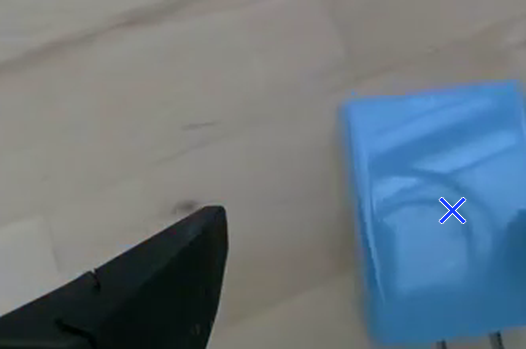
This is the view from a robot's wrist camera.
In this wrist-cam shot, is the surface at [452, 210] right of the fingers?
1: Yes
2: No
1
